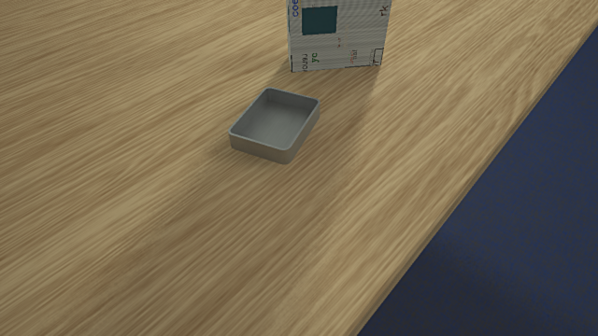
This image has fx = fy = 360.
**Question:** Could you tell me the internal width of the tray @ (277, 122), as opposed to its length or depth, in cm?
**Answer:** 4.8 centimetres.

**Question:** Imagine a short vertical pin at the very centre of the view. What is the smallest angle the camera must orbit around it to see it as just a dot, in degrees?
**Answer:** 43 degrees.

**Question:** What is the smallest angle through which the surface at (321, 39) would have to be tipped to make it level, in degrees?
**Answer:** 90 degrees.

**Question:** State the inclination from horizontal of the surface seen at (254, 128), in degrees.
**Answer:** 0 degrees.

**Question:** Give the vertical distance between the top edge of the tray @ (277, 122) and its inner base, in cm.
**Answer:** 1.3 centimetres.

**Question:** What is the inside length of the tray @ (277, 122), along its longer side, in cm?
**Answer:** 6.3 centimetres.

